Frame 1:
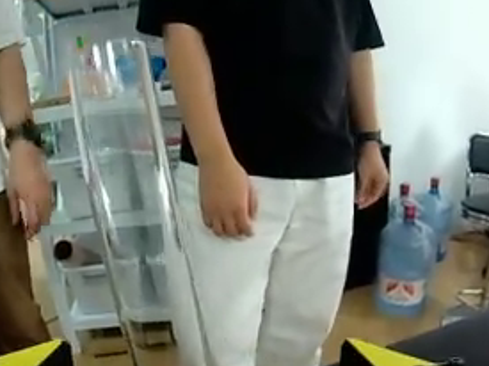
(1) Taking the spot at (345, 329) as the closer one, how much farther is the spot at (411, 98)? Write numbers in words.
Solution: fifty-four centimetres
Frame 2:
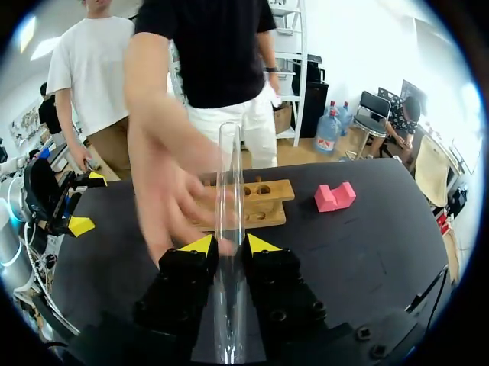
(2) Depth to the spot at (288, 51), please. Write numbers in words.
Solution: ninety-nine centimetres
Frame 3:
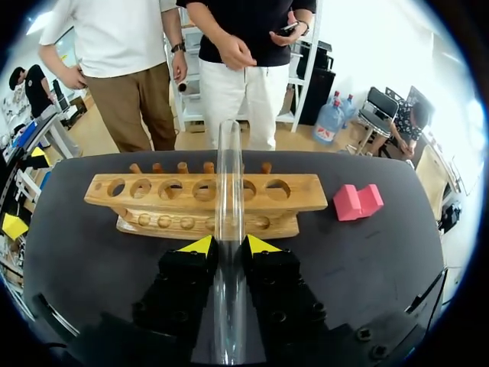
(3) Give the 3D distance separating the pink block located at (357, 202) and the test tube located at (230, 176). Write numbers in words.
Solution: nineteen centimetres
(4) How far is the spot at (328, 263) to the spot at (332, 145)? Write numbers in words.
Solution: one hundred sixty-eight centimetres
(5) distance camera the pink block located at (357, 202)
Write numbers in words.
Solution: eighteen centimetres
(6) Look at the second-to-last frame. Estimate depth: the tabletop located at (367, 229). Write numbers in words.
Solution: twenty-four centimetres
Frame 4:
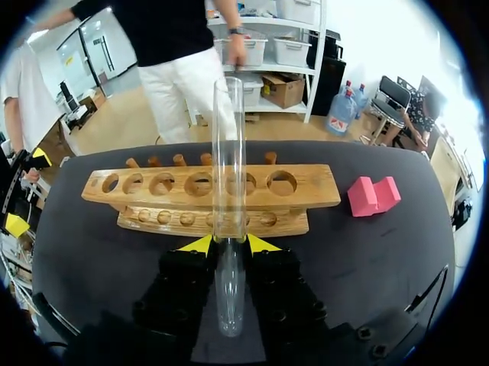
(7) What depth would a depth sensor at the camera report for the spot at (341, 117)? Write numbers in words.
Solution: one hundred nineteen centimetres
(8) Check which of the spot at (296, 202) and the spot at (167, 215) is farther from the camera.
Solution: the spot at (167, 215)
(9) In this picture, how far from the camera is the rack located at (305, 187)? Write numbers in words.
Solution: eleven centimetres
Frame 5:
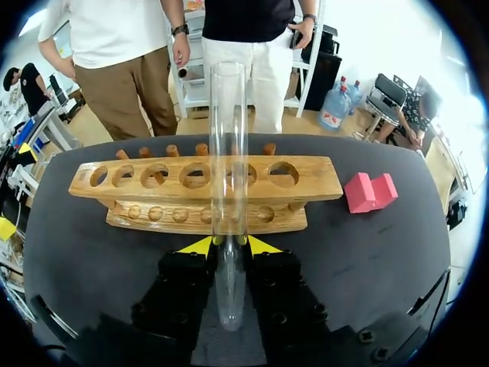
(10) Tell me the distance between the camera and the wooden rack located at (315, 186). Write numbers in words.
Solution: ten centimetres
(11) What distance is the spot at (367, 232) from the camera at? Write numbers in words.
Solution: seventeen centimetres
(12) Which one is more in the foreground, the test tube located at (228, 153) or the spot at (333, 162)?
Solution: the test tube located at (228, 153)
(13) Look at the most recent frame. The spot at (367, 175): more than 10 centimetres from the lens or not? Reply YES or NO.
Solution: YES
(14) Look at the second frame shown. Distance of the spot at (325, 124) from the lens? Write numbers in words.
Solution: one hundred thirty-eight centimetres
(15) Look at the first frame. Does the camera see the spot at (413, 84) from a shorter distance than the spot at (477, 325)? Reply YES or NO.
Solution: NO
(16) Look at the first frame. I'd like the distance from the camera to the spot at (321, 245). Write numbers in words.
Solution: seventy-six centimetres
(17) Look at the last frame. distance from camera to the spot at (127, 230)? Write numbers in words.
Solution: sixteen centimetres
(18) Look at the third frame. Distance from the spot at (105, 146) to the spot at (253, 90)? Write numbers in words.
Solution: one hundred eighty-three centimetres
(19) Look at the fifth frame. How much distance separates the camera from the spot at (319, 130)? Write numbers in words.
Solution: one hundred forty-three centimetres
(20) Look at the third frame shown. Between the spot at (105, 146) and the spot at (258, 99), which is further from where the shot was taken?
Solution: the spot at (105, 146)
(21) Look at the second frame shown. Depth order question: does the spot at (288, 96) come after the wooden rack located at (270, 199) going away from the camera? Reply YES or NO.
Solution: YES
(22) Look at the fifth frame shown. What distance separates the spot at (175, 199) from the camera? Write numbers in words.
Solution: ten centimetres
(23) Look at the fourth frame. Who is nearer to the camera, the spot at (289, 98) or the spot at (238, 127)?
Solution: the spot at (238, 127)
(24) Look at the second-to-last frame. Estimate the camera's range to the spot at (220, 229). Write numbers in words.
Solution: nine centimetres
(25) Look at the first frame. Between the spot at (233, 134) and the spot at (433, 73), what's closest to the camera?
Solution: the spot at (233, 134)
